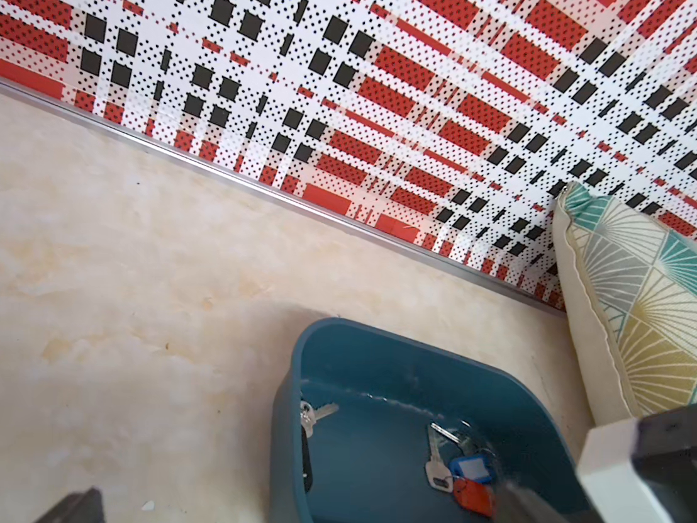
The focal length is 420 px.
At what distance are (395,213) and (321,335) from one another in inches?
13.12

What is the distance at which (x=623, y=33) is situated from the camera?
0.49 m

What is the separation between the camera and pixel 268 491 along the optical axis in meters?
0.27

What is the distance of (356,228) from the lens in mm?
574

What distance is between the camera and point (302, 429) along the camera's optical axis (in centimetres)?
30.9

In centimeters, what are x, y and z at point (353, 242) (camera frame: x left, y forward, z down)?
(-0.3, 52.4, -2.1)

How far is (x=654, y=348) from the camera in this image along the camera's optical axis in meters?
0.46

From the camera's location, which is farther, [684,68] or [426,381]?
[684,68]

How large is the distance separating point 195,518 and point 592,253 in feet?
1.71

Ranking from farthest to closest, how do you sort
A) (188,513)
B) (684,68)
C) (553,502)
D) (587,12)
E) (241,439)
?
1. (684,68)
2. (587,12)
3. (553,502)
4. (241,439)
5. (188,513)

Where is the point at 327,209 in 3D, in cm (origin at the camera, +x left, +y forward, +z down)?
(3.1, 57.0, -6.4)

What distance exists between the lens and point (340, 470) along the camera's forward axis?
1.022ft

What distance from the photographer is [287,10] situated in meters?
0.42

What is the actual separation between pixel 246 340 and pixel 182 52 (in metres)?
0.30

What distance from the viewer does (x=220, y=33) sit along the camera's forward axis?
428 mm

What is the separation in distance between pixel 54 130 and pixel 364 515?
0.41 meters

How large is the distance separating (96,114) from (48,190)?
0.16m

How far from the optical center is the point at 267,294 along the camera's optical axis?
390 millimetres

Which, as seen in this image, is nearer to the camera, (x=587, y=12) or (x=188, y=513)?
(x=188, y=513)

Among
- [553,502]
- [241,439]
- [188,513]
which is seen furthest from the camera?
[553,502]

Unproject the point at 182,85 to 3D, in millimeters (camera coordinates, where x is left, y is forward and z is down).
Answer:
(187, 457, -183)

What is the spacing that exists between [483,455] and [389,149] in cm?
33.9

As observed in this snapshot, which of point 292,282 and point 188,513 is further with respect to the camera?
point 292,282
